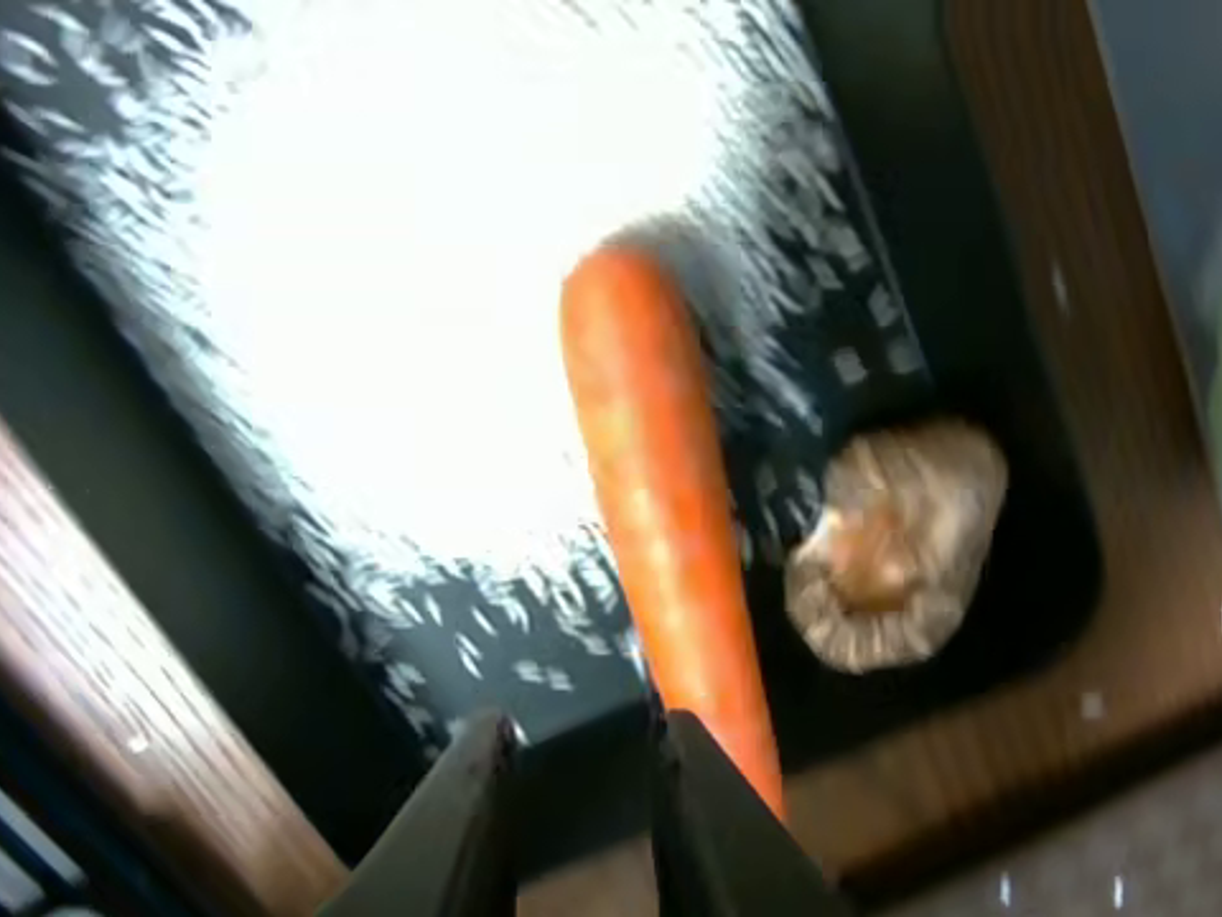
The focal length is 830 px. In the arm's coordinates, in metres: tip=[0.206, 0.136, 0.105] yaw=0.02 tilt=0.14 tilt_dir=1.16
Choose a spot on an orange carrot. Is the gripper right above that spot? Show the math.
Orange carrot: at (655, 513)
Spot straight below the gripper: (552, 451)
Offset right in the image ≈ 0.020 m
Offset up in the image ≈ 0.001 m
Image right, in the arm's axes = (cos(yaw), sin(yaw)) = (cos(0.02), sin(0.02)) = (1.000, 0.020)
Image up, in the arm's axes = (-sin(yaw), cos(yaw)) = (-0.020, 1.000)
Move = offset right × image right + offset up × image up = 0.020 × (1.000, 0.020) + 0.001 × (-0.020, 1.000) = (0.020, 0.001) m
Goal = tip + move = (0.206, 0.136) + (0.020, 0.001) = (0.226, 0.137) m
Distance to move = √(0.020² + 0.001²) = 0.02002 m
Lined up (within 0.02 m)? 0.02002 ≥ 0.02, so no
